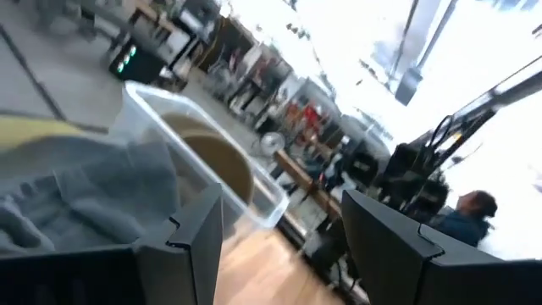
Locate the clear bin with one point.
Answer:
(271, 199)

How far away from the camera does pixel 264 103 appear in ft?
16.885

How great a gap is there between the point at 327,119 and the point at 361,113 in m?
0.613

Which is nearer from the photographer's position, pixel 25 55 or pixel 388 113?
pixel 25 55

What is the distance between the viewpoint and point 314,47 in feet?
15.914

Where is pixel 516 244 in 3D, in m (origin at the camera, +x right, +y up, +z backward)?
(3.393, -1.249, -3.787)

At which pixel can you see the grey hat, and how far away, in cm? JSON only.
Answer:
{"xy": [80, 199], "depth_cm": 26.9}

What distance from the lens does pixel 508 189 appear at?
3745mm

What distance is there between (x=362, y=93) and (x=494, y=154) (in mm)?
2172

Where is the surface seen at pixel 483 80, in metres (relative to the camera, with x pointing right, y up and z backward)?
(2.517, 0.895, -3.248)

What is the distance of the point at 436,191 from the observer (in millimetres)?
522

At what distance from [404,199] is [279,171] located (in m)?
1.510

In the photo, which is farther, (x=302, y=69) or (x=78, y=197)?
(x=302, y=69)

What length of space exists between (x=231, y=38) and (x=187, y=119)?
15.845 feet

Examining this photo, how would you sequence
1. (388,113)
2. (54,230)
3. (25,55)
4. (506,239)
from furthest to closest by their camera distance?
(388,113) > (506,239) > (25,55) > (54,230)

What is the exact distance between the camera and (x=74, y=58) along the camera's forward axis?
2.747m

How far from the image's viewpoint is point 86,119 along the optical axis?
2.059 meters

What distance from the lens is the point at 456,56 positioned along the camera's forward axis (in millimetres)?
3317

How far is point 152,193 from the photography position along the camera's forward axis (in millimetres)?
293
